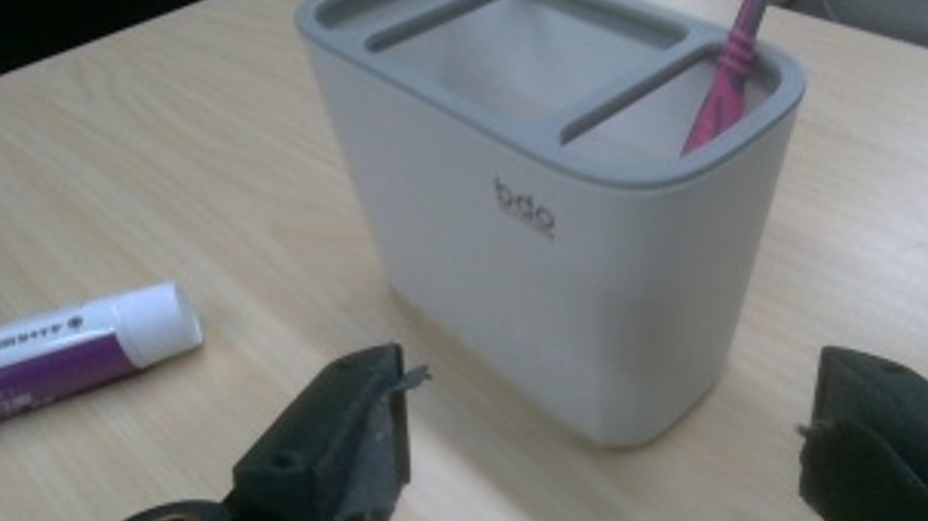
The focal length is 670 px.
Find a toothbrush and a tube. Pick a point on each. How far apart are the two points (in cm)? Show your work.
Toothbrush: at (721, 105), depth ≈ 17.9 cm
Tube: at (1, 372), depth ≈ 23.4 cm
Difference across the image ≈ 25.1 cm
Depth difference = 23.4 - 17.9 = 5.5 cm
Distance = sqrt(difference across the image^2 + depth difference^2) = sqrt(25.1^2 + 5.5^2) = 25.7 cm
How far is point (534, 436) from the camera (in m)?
0.234
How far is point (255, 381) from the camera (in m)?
0.255
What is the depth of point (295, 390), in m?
0.251
